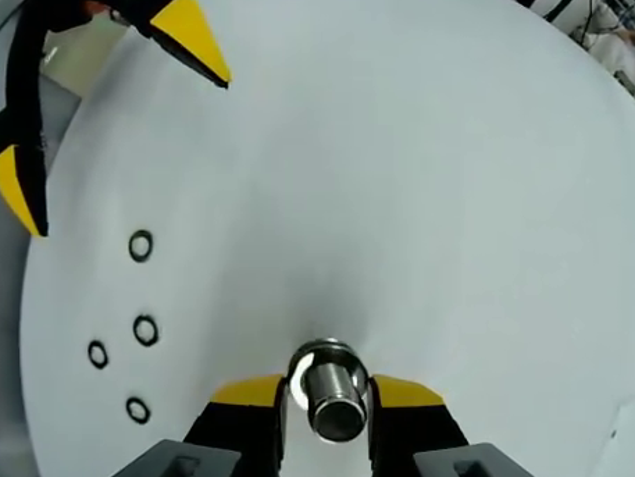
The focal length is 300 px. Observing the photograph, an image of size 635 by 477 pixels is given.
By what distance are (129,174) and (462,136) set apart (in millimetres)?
214

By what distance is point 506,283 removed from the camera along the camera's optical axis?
15.6cm

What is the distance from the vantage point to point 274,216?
155mm

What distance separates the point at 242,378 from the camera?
14.1 centimetres

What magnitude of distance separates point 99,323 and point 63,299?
0.126 ft

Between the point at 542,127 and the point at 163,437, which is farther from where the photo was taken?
the point at 542,127

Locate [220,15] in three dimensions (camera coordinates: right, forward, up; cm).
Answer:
(-7.7, 17.9, 18.1)

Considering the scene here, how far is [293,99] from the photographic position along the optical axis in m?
0.167

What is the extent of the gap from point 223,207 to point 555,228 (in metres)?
0.225

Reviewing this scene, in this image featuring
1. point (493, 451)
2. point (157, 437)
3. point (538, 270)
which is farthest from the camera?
point (538, 270)

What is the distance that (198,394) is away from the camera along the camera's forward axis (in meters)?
0.138

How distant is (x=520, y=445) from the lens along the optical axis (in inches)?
5.43

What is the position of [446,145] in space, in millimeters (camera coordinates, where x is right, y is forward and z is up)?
(81, 167, 59)

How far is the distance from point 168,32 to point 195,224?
0.101 meters

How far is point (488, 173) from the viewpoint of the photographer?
166 millimetres

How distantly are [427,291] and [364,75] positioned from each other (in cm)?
14.1

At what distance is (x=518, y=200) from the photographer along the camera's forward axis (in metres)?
0.165

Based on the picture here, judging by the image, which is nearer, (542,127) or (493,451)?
(493,451)

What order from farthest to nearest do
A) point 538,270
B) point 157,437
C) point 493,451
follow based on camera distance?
point 538,270 → point 157,437 → point 493,451

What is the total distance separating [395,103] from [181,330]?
0.186 metres

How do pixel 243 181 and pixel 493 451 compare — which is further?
pixel 243 181

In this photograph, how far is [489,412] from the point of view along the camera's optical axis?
0.467ft

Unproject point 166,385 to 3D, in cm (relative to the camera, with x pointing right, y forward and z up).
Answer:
(-8.7, 13.7, -8.3)
